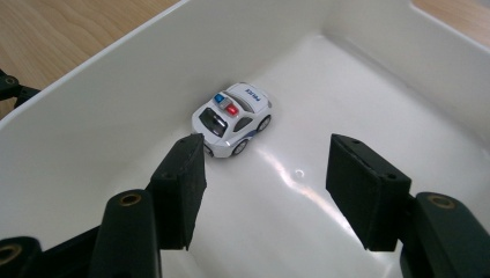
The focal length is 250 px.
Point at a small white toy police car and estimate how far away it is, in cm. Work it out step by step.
Position in the image: (234, 118)
Opposite edges: (213, 95), (249, 139)
Apparent size = sqrt((249 - 213)^2 + (139 - 95)^2) = 57 px
True size: about 4.2 cm
Depth = focal length * true size / apparent size = 250 * 4.2 / 57 = 18.4 cm
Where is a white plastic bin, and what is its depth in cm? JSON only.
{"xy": [116, 99], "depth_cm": 14.8}
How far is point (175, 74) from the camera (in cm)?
16.7
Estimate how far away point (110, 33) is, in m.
0.264
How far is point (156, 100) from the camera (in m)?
0.170
